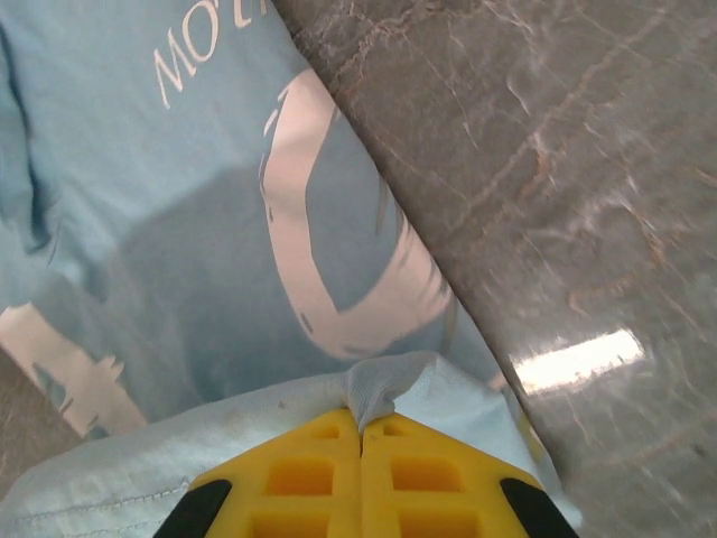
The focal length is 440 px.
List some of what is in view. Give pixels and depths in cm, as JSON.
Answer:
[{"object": "shirt", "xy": [213, 258], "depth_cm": 17.6}, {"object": "table", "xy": [583, 359], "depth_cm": 16.2}]

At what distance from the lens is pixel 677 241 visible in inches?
5.53

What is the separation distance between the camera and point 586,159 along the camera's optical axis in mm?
139

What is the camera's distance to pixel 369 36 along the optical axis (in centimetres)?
14.2

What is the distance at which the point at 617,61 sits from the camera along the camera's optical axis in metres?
0.13

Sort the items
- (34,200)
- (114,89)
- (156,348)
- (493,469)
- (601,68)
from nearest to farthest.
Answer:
(493,469) < (601,68) < (114,89) < (34,200) < (156,348)

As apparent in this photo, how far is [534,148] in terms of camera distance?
141mm

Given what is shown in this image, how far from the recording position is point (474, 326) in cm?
16.5

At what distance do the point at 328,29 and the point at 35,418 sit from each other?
27.3 cm

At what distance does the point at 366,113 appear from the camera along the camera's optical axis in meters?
0.15

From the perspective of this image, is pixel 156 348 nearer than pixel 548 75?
No

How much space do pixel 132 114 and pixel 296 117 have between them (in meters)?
0.06

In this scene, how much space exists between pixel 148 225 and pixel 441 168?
11.8cm

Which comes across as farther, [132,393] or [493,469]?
[132,393]

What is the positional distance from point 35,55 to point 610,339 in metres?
0.23

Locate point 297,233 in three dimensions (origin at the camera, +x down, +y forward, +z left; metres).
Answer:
(-0.012, 0.162, 0.024)

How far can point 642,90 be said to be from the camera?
12.9 centimetres

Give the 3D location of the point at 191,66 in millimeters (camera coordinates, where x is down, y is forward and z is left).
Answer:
(-66, 144, 57)
